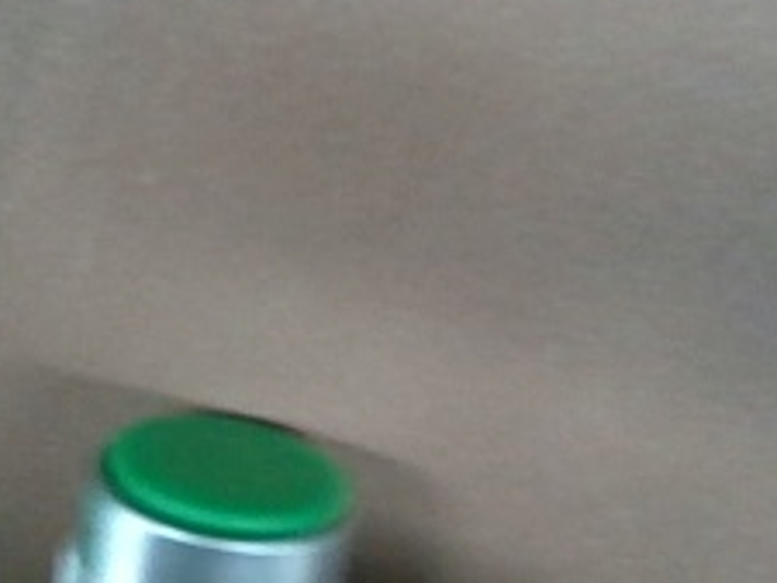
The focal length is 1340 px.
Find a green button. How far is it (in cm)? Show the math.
Location: (215, 474)
Edge pixels: (102, 459), (351, 494)
Size in pixels = √((351 − 102)² + (494 − 459)²) = 251 px
Physical size ≈ 2.5 cm
Depth = focal length × physical size / size in pixels = 1340 × 2.5 / 251 = 13.3 cm
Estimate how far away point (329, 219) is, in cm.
13.5
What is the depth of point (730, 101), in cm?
12.5
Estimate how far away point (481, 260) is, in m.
0.134
